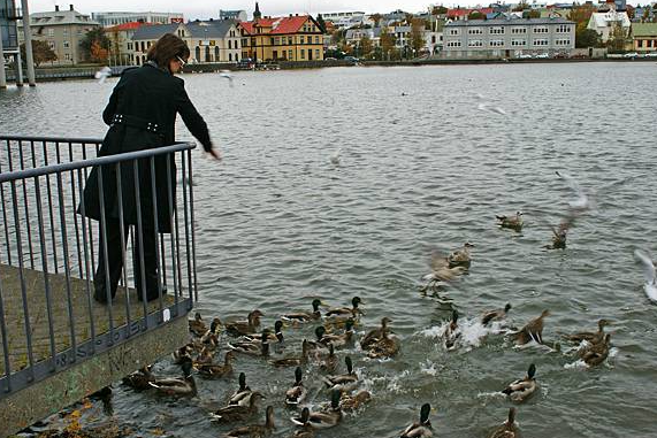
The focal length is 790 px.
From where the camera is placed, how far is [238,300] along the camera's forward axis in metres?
13.4

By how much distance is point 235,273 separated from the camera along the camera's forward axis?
14903 mm

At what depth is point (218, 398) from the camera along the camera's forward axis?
9.78 m

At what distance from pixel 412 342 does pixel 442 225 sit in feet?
23.2

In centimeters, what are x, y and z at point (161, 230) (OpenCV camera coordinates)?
(-146, 10, 697)

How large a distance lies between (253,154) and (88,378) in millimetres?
25901

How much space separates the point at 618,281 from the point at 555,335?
9.66 feet

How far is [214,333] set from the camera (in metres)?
11.5

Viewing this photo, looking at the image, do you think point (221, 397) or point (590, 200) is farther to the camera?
point (590, 200)

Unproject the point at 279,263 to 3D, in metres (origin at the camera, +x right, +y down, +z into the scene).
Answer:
(-0.96, 0.87, 15.45)

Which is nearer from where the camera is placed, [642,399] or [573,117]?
[642,399]

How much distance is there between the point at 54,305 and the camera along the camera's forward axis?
23.5ft

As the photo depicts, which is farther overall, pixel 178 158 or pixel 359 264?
pixel 178 158

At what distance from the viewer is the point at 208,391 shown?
9961mm

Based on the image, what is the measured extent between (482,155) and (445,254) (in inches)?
585

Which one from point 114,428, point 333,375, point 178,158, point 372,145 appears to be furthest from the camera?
point 372,145

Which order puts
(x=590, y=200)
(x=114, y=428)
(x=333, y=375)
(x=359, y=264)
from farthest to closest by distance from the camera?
(x=590, y=200) > (x=359, y=264) > (x=333, y=375) > (x=114, y=428)

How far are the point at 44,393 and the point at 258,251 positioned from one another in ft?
34.5

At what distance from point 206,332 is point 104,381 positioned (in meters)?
5.32

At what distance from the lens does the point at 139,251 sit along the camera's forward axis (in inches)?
271

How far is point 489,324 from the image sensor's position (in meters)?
11.9

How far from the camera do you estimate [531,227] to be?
59.2 ft

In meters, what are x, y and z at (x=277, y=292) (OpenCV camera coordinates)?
(-0.88, 1.28, 13.78)
